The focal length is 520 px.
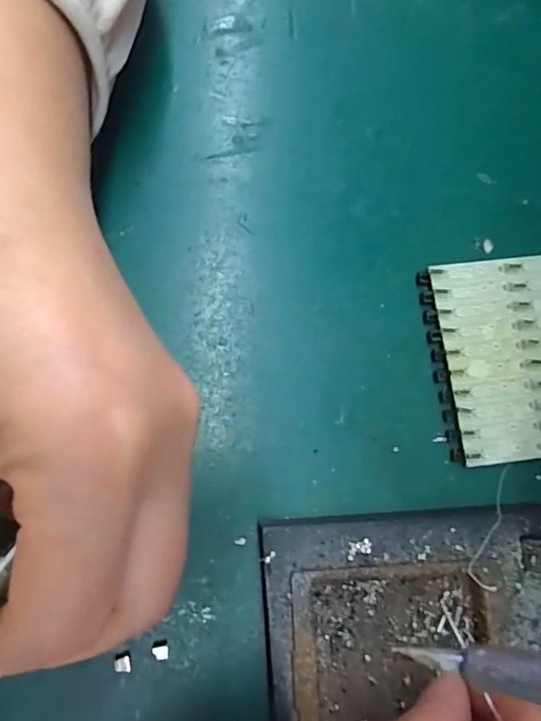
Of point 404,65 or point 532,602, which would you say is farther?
point 404,65

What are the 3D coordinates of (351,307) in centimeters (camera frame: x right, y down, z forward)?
(3.2, -2.0, 21.8)

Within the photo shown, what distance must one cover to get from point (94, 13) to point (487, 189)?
0.546ft

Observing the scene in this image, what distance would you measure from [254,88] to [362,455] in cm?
16.2

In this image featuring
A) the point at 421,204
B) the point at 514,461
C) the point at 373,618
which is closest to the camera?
the point at 373,618

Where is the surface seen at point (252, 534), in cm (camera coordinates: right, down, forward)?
(-0.7, 6.5, 19.0)

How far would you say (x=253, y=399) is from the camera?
203 millimetres

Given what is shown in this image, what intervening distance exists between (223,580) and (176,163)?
6.56 inches

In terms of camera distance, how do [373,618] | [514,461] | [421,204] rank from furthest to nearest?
[421,204] → [514,461] → [373,618]

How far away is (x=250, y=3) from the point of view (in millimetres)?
244

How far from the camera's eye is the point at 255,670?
0.179 meters

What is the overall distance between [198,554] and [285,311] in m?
0.100

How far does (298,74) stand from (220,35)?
37 millimetres

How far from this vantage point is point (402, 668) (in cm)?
18.5

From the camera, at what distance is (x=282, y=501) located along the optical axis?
0.195m

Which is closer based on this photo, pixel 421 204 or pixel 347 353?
pixel 347 353

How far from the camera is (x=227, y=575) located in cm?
18.5

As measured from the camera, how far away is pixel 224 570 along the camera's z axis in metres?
0.186

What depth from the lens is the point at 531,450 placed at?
210 mm

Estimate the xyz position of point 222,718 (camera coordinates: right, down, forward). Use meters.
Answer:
(-0.017, 0.126, 0.173)

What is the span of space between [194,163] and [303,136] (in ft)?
0.159

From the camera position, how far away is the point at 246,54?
0.787ft

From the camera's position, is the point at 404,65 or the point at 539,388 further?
the point at 404,65
